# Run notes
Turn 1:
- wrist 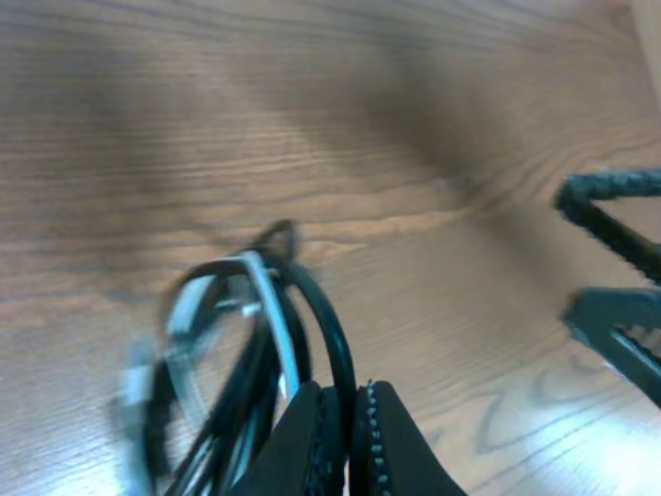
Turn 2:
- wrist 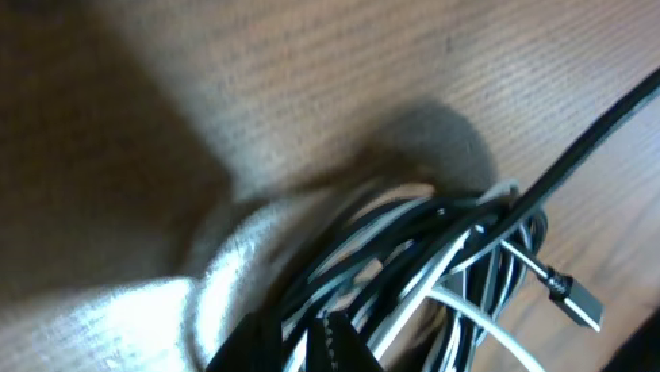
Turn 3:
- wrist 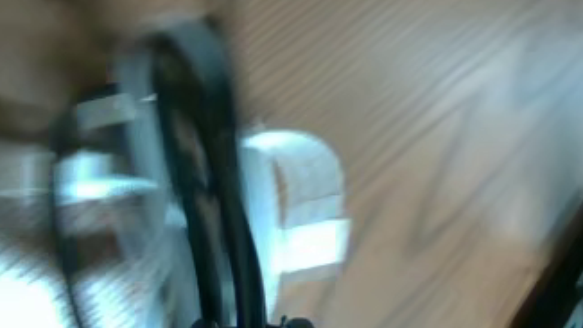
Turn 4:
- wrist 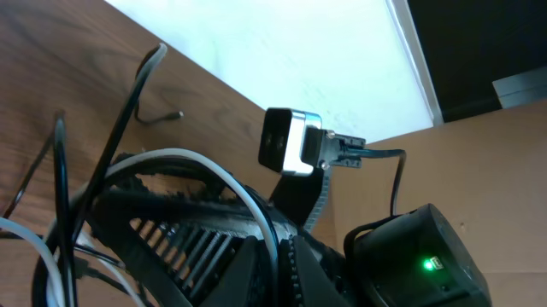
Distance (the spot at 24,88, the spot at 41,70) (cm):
3.2
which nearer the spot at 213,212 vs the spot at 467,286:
spot at 213,212
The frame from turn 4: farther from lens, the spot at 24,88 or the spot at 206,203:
spot at 24,88
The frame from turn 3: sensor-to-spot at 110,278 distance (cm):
20.8
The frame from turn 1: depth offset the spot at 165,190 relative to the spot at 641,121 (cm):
-35.4
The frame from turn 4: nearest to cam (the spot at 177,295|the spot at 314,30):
spot at 177,295
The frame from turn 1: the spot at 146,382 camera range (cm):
29.8
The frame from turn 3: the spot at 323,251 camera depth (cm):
28.8
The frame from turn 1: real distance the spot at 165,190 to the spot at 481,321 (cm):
32.0
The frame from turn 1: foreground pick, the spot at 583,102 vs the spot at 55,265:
spot at 55,265
